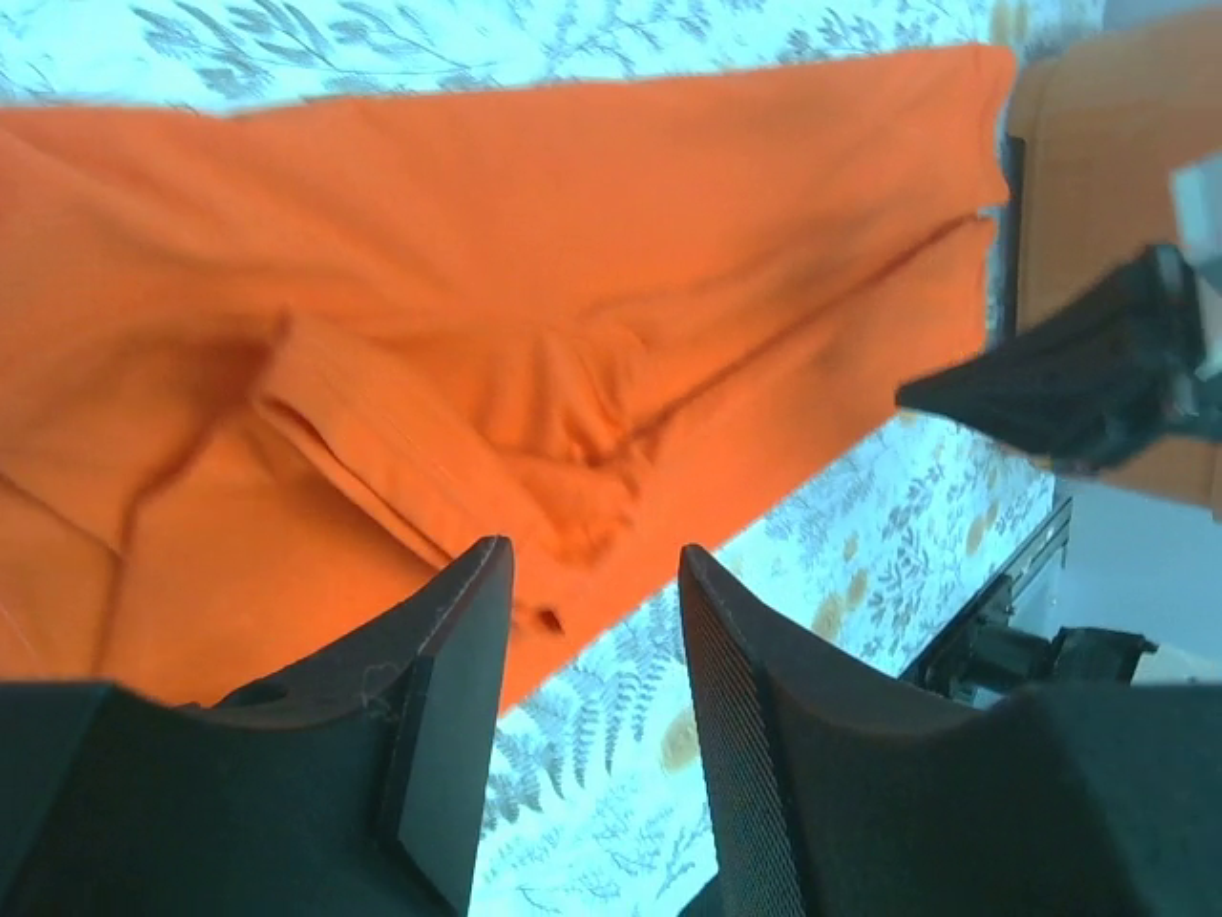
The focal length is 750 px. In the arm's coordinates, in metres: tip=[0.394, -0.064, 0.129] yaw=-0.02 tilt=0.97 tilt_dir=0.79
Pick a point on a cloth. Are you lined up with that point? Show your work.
Cloth: at (298, 367)
Spot straight below the gripper: (384, 483)
Offset right in the image: about -0.024 m
Offset up in the image: about 0.034 m
Image right, in the arm's axes = (cos(yaw), sin(yaw)) = (cos(-0.02), sin(-0.02)) = (1.000, -0.020)
Image up, in the arm's axes = (-sin(yaw), cos(yaw)) = (0.020, 1.000)
Move = offset right * image right + offset up * image up = -0.024 * (1.000, -0.020) + 0.034 * (0.020, 1.000) = (-0.023, 0.034) m
Target = tip + move = (0.394, -0.064) + (-0.023, 0.034) = (0.371, -0.030) m
Length of the move = sqrt((-0.023)^2 + 0.034^2) = 0.041 m
Lined up (within 0.02 m)? 0.041 >= 0.02, so no
